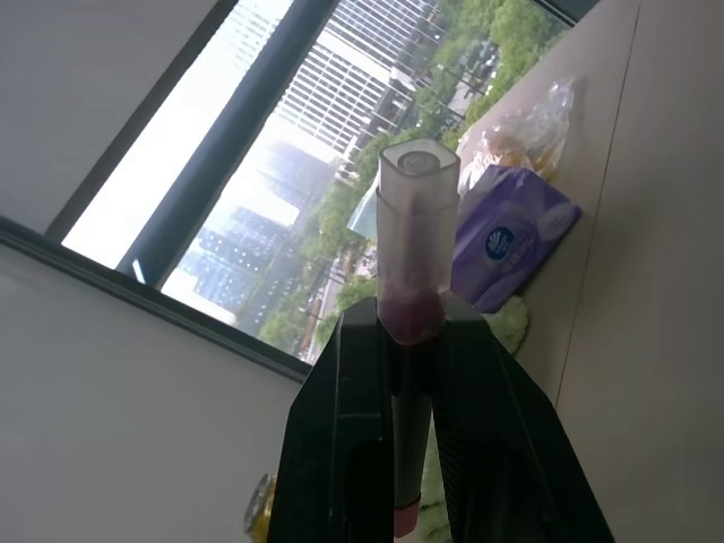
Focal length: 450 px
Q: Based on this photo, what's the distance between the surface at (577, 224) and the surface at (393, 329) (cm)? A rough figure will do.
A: The segment joining the surface at (577, 224) and the surface at (393, 329) has a length of 33 cm.
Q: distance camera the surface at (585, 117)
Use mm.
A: The distance from the camera to the surface at (585, 117) is 430 mm.
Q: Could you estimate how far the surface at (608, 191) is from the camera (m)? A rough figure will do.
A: The estimated depth of the surface at (608, 191) from the camera is 0.34 m.
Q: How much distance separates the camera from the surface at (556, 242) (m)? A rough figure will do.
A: The range from the camera to the surface at (556, 242) is 0.36 m.
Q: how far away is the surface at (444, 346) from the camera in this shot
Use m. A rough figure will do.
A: The surface at (444, 346) is at a depth of 0.08 m.
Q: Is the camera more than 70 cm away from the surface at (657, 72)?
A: no
